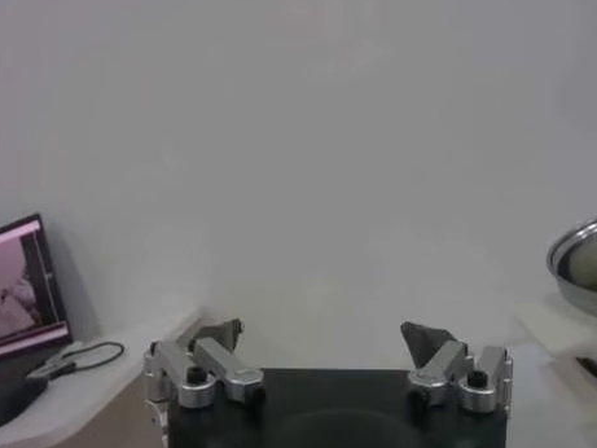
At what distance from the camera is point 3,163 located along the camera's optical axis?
812 mm

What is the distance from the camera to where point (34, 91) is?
777mm

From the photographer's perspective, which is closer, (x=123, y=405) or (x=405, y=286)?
(x=405, y=286)

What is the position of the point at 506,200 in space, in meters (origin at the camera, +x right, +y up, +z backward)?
(0.309, 0.035, -0.621)

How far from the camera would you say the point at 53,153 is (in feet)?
2.57

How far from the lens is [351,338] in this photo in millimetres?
711

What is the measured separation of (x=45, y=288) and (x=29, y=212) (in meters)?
0.15

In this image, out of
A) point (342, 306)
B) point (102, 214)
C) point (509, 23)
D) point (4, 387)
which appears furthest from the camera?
point (102, 214)

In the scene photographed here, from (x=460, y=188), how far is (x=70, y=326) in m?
0.71

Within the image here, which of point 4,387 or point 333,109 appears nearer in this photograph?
point 4,387

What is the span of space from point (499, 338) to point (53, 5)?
93.4 centimetres

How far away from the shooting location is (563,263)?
0.39 metres

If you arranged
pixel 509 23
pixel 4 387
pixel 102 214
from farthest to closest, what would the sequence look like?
pixel 102 214 → pixel 509 23 → pixel 4 387

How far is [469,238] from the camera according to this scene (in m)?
0.64

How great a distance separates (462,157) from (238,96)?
36.4 cm

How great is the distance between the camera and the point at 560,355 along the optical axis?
0.927 feet

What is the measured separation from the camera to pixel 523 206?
61.6 centimetres

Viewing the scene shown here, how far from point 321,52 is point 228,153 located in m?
0.22

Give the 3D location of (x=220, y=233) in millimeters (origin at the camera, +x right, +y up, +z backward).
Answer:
(-132, -17, -734)

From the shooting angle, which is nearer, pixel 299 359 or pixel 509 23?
pixel 509 23

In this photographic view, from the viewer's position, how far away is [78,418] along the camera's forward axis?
45.7cm

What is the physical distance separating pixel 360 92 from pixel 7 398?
24.29 inches

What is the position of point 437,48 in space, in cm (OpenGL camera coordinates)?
(20.2, 25.5, -61.2)
